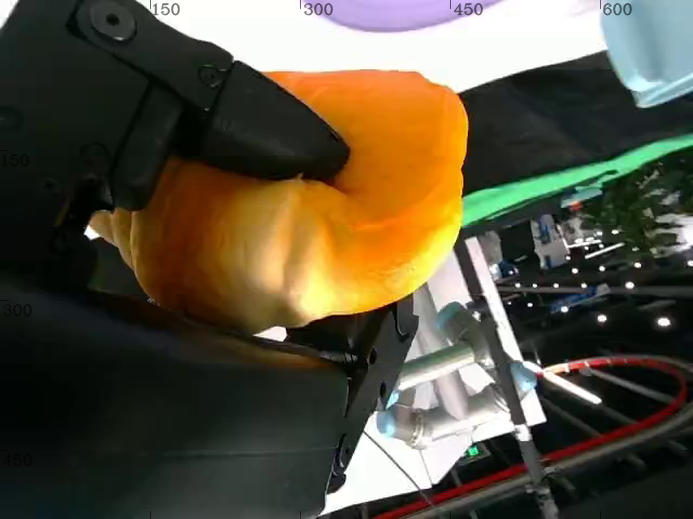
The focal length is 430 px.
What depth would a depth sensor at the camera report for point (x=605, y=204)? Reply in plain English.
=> Point (x=605, y=204) sits about 3.90 metres away.
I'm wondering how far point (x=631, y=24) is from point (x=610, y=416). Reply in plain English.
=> That's roughly 4.83 metres.
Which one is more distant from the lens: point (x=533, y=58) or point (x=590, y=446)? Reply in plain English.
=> Point (x=590, y=446), it's more distant.
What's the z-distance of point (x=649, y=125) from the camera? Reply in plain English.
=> 0.76 metres or so.
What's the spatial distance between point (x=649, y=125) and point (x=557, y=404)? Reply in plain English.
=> approx 4.71 metres
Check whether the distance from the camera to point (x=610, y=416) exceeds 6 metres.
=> No.
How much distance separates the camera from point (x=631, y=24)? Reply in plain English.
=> I'd estimate 0.30 metres.
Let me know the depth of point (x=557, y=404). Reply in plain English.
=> It's roughly 4.71 metres from the lens.
